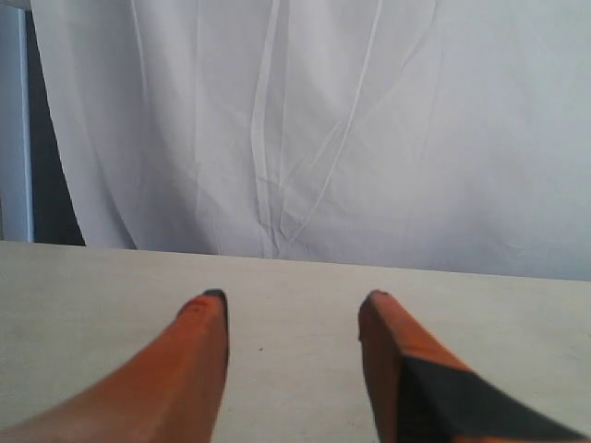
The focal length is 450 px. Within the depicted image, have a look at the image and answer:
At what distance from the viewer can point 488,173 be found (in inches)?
31.66

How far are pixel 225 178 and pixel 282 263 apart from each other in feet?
0.56

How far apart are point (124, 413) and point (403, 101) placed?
0.74 metres

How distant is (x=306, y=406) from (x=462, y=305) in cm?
33.0

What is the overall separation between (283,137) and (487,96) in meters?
0.34

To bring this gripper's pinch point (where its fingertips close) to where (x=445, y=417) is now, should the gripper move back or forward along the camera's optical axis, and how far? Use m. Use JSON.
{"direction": "back", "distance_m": 0.055}

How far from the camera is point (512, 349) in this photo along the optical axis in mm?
563

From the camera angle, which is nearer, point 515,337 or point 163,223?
point 515,337

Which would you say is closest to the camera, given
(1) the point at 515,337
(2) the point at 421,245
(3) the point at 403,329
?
(3) the point at 403,329

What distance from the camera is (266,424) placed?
394mm

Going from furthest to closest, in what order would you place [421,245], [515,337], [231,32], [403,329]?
[421,245] > [231,32] > [515,337] > [403,329]

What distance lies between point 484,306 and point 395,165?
265 millimetres

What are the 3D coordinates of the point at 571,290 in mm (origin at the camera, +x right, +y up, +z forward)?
(456, -147, 756)

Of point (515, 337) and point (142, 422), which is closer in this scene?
point (142, 422)

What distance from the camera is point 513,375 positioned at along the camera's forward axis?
0.51 metres

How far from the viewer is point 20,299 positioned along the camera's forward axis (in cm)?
52.6

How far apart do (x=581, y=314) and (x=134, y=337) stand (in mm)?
625

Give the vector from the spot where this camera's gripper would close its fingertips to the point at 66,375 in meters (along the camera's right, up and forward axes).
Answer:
(-0.210, -0.128, 0.302)

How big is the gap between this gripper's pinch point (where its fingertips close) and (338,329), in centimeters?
45.0

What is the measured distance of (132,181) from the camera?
748 millimetres

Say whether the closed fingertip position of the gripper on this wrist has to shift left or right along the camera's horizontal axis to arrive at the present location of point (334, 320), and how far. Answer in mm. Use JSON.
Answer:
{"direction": "right", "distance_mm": 49}

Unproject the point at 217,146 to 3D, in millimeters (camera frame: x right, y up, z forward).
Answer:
(-124, 89, 735)

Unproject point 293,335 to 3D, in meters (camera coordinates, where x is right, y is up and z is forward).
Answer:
(-0.001, -0.155, 0.524)

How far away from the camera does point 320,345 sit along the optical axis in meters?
0.51

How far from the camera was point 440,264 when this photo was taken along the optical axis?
857 mm

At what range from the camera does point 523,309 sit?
0.67 meters

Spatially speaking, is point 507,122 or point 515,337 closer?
point 515,337
